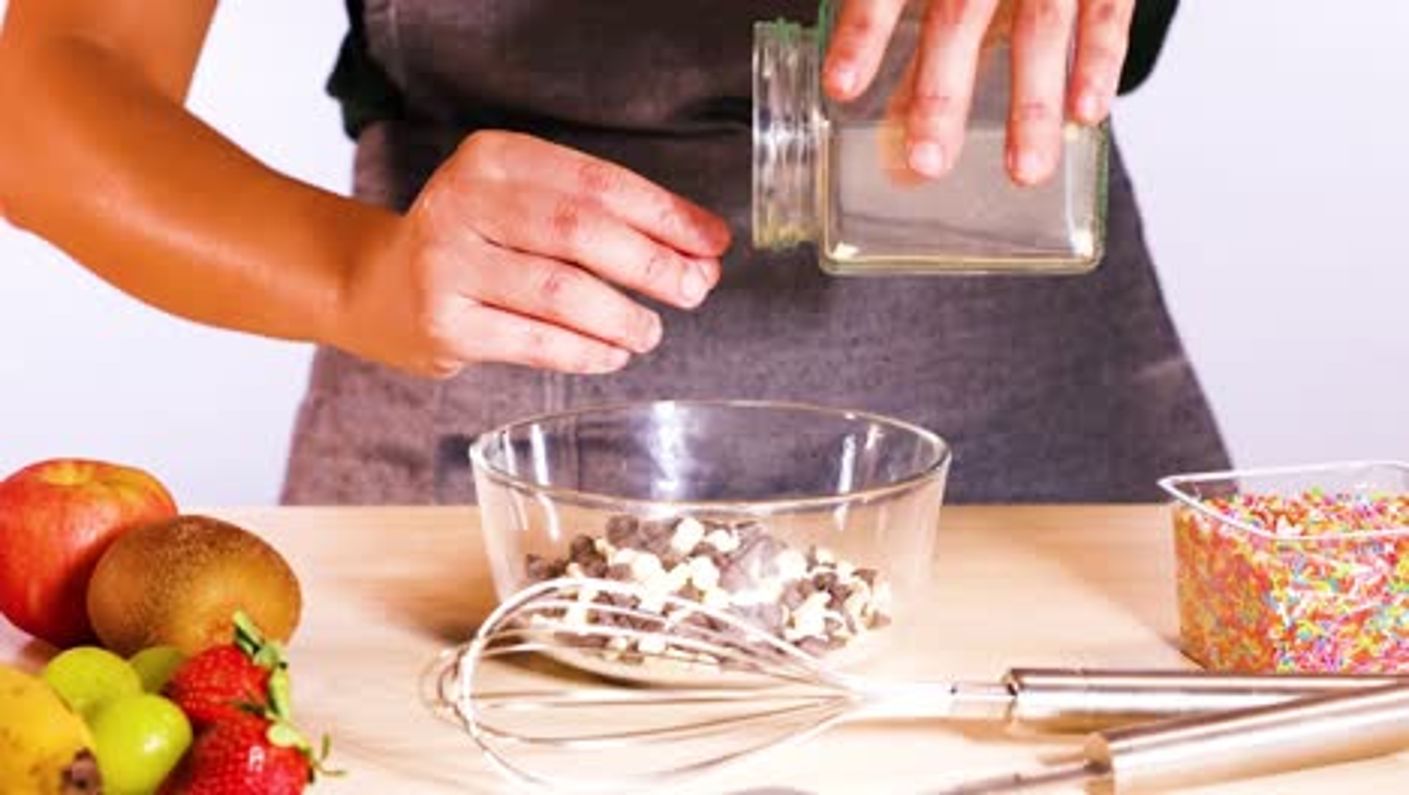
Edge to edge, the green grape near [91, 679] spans 2.0 centimeters.
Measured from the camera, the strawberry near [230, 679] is 107.0 centimeters away.
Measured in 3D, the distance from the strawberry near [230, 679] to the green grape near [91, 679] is 5.0 centimeters.
